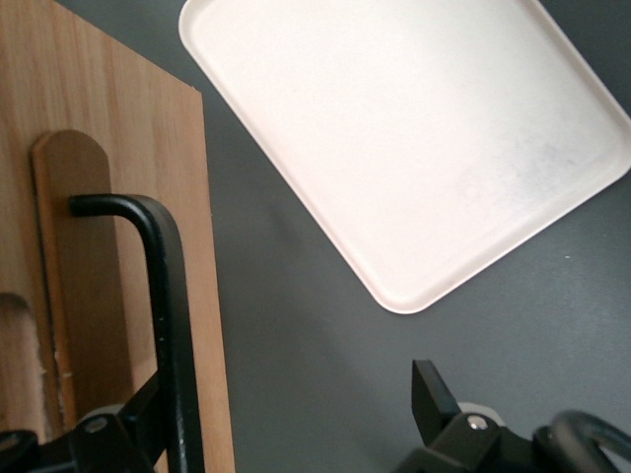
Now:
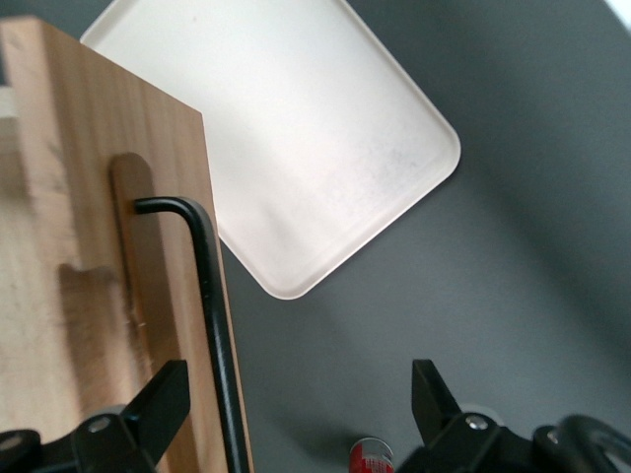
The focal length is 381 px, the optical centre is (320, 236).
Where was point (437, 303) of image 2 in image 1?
[585, 328]
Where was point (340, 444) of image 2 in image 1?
out of view
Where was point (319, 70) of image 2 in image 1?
[462, 46]
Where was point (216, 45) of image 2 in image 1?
[339, 15]
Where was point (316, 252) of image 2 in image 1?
[441, 261]
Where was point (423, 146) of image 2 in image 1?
[585, 140]
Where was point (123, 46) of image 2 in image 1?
[231, 15]
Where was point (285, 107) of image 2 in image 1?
[416, 89]
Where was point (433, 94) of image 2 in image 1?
[604, 77]
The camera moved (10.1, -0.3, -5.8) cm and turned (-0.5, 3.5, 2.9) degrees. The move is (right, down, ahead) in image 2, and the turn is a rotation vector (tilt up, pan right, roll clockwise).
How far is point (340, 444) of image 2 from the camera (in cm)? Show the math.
In image 1: out of view, so can't triangulate
Depth by eye ~ 46.4 cm
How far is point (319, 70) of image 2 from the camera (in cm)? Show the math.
In image 1: (462, 46)
Lens distortion: small
With the camera's turn undone = (462, 46) rotated by (0.5, -3.5, -2.9) degrees = (427, 39)
Disparity in x = 427 - 319 = 108 px
Pixels from centre = 427 - 320 = 107 px
Depth = (focal length * move right - pixels from centre * move ahead) / disparity = (381 * 10.1 - 107 * (-5.8)) / 108 = (3848.1 - (-620.6)) / 108 = 4468.7 / 108 = 41.4 cm
